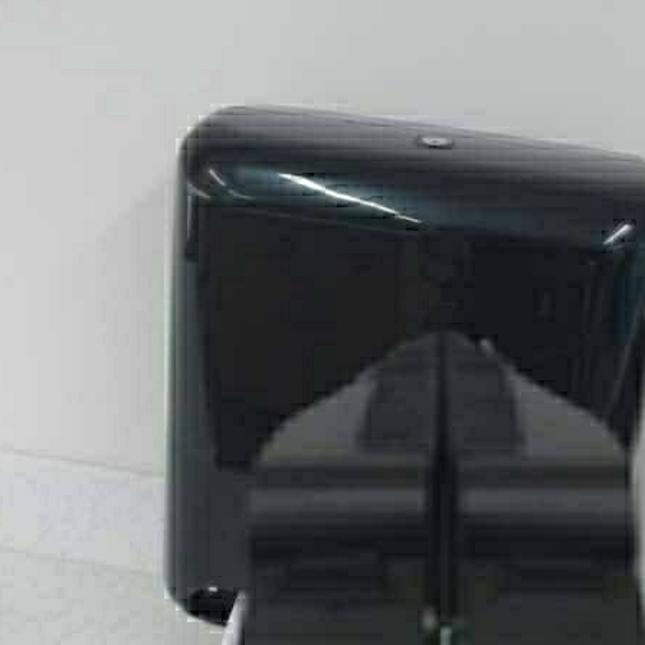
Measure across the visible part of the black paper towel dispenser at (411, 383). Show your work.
Physical size ≈ 28.6 cm
Endpoints: (170, 371), (644, 396)
Size in the image = √((644 - 170)² + (396 - 371)²) = 475 px
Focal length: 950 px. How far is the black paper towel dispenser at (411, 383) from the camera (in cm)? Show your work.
Distance from the camera = focal length · physical size / size in the image = 950 · 28.6 / 475 = 57.2 cm
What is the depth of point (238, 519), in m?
0.582
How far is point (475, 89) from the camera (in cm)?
66.1
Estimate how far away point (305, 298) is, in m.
0.544
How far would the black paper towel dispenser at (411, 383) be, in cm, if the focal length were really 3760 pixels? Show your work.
Distance from the camera = focal length · physical size / size in the image = 3760 · 28.6 / 475 = 226.4 cm
